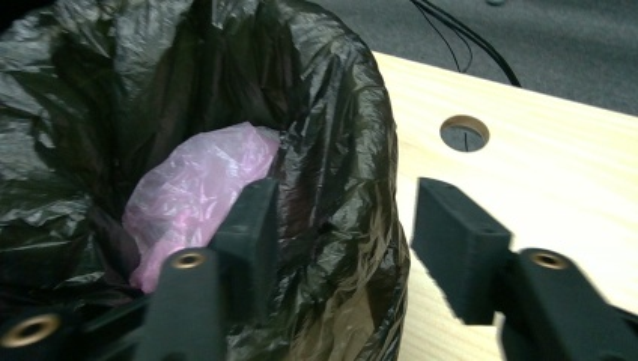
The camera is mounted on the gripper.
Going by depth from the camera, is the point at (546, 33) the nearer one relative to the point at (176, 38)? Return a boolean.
false
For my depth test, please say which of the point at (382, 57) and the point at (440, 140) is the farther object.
the point at (382, 57)
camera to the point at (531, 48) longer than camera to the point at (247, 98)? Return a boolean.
true
